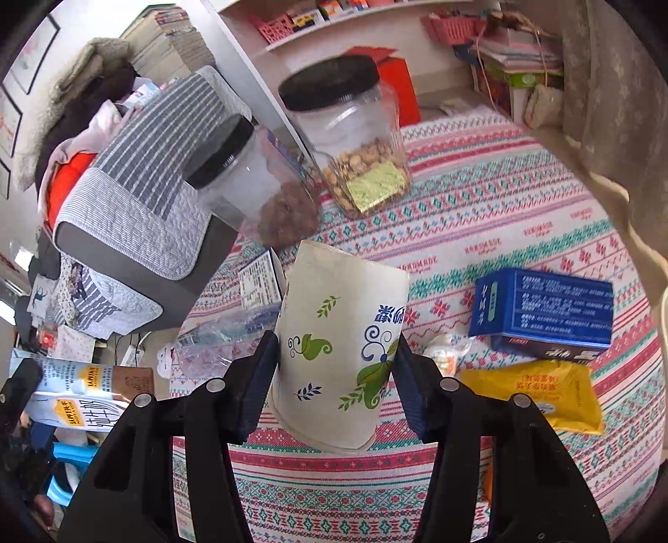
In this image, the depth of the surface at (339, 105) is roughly 0.18 meters.
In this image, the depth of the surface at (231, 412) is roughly 0.06 meters.
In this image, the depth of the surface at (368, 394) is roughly 0.10 meters.
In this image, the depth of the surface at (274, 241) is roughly 0.31 meters.
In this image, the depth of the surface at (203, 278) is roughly 0.53 meters.
